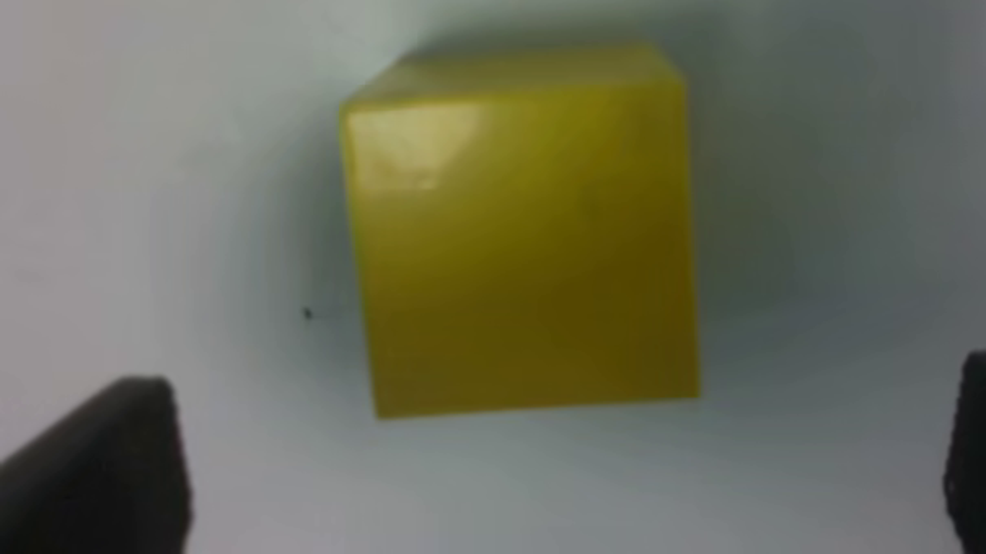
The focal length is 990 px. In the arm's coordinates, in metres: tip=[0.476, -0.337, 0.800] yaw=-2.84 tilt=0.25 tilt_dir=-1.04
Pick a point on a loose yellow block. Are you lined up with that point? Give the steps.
Loose yellow block: pixel (522, 233)
Where the gripper would land: (545, 409)
Offset right in the image ≈ -0.003 m
Offset up in the image ≈ 0.022 m
Image right, in the arm's axes = (cos(yaw), sin(yaw)) = (cos(-2.84), sin(-2.84)) = (-0.955, -0.297)
Image up, in the arm's axes = (-sin(yaw), cos(yaw)) = (0.297, -0.955)
Move = offset right * image right + offset up * image up = -0.003 * (-0.955, -0.297) + 0.022 * (0.297, -0.955) = (0.009, -0.020) m
New position = tip + move = (0.476, -0.337) + (0.009, -0.020) = (0.485, -0.357) m
Length of the move = sqrt(0.009^2 + (-0.020)^2) = 0.022 m
Lined up (within 0.02 m)? 0.022 >= 0.02, so no
